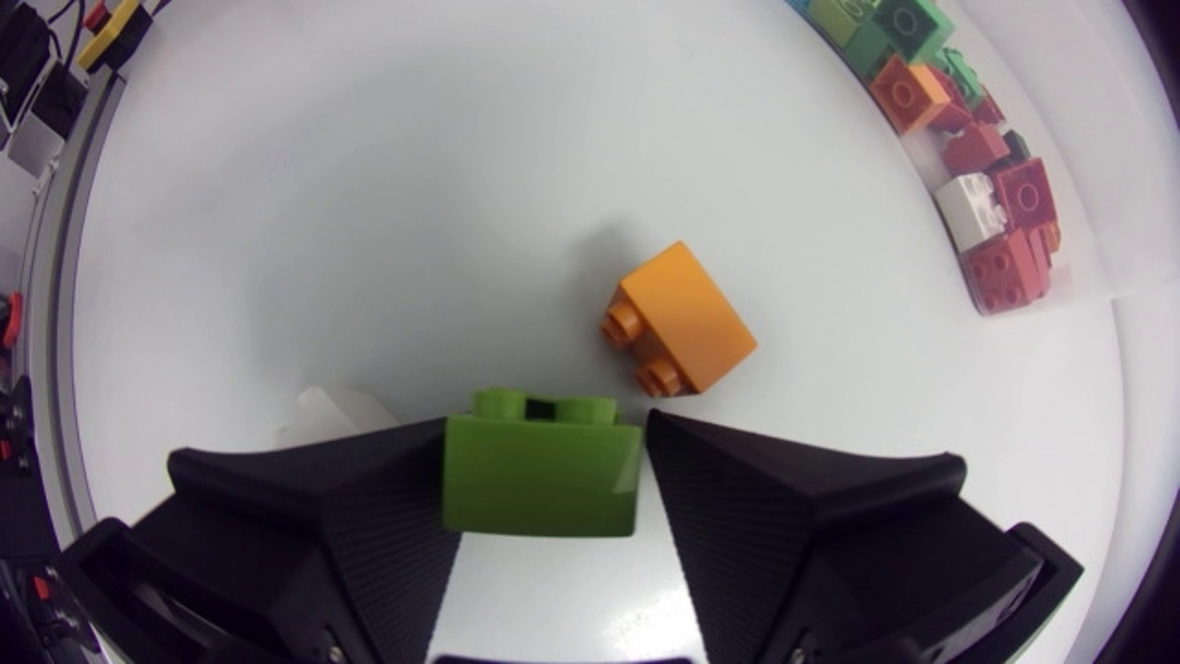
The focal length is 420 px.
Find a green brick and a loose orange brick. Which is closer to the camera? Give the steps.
Green brick: pixel (544, 478), depth ~ 6.9 cm
Loose orange brick: pixel (681, 327), depth ~ 9.1 cm
Comparison: 6.9 < 9.1
Closer to the camera: green brick
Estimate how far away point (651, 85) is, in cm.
14.5
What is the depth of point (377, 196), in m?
0.130
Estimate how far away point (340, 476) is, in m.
0.051
